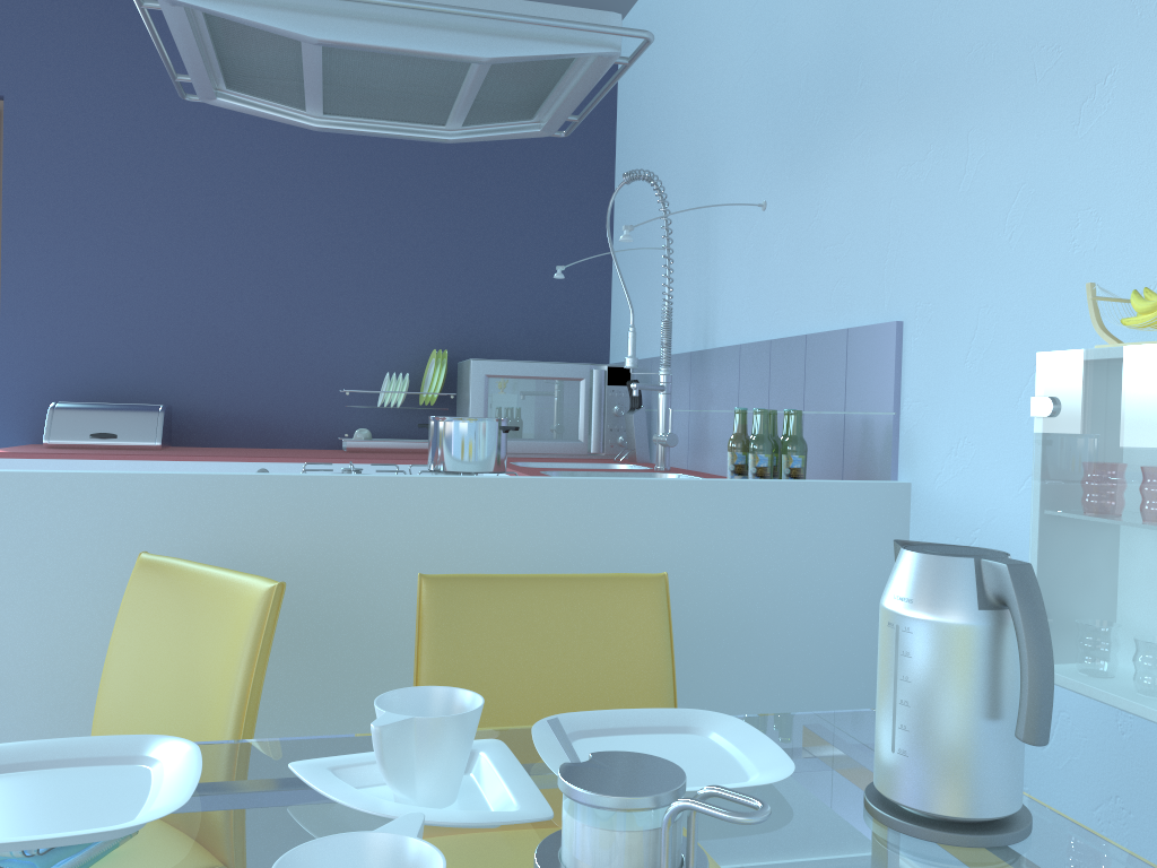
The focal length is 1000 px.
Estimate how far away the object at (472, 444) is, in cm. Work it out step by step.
Endpoints: (428, 425), (518, 428)
Actual size: about 17.8 cm
Size in the image = sqrt((518 - 428)^2 + (428 - 425)^2) = 90 px
Distance from the camera = focal length * actual size / size in the image = 1000 * 17.8 / 90 = 197.8 cm
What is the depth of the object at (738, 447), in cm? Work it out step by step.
Endpoints: (740, 407), (737, 478)
Actual size: about 15.3 cm
Size in the image = sqrt((740 - 737)^2 + (478 - 407)^2) = 71 px
Distance from the camera = focal length * actual size / size in the image = 1000 * 15.3 / 71 = 215.5 cm
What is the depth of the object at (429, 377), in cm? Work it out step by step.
Endpoints: (434, 350), (422, 405)
Actual size: about 21.5 cm
Size in the image = sqrt((434 - 422)^2 + (405 - 350)^2) = 56 px
Distance from the camera = focal length * actual size / size in the image = 1000 * 21.5 / 56 = 383.9 cm
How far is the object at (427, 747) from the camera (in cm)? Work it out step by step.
Endpoints: (427, 685), (427, 806)
Actual size: about 10.0 cm
Size in the image = 806 - 685 = 121 px
Distance from the camera = focal length * actual size / size in the image = 1000 * 10.0 / 121 = 82.6 cm
